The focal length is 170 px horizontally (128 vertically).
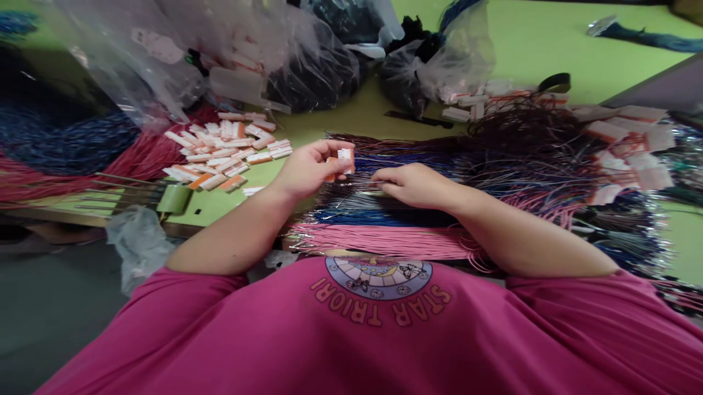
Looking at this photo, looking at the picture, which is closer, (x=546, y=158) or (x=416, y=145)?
(x=546, y=158)

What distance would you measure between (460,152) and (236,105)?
478mm

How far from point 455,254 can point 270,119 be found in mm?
498

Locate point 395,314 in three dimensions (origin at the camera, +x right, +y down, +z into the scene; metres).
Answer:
(0.039, 0.148, 0.167)

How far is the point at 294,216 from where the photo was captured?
1.002 ft

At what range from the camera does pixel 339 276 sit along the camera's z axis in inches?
7.75

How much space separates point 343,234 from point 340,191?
0.100 meters

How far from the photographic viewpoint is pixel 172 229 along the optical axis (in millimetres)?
317

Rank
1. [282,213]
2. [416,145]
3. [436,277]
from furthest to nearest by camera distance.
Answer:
[416,145], [282,213], [436,277]

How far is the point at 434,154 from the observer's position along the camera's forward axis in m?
0.334

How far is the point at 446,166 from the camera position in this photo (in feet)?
1.082

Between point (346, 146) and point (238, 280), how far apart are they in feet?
0.981

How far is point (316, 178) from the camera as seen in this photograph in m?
0.221

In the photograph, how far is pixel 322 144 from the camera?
0.758 feet

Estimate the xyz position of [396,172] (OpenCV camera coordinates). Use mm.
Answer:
(52, -44, 217)

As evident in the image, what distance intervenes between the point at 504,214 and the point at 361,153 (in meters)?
0.255

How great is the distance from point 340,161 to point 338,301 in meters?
0.212

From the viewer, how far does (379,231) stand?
29.3 cm

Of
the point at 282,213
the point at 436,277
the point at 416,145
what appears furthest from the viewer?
the point at 416,145

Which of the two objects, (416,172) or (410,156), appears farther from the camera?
(410,156)

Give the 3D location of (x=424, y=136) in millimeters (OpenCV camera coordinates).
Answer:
(150, -178, 371)

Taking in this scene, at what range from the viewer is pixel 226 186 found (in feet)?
1.048

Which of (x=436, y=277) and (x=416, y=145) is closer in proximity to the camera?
(x=436, y=277)
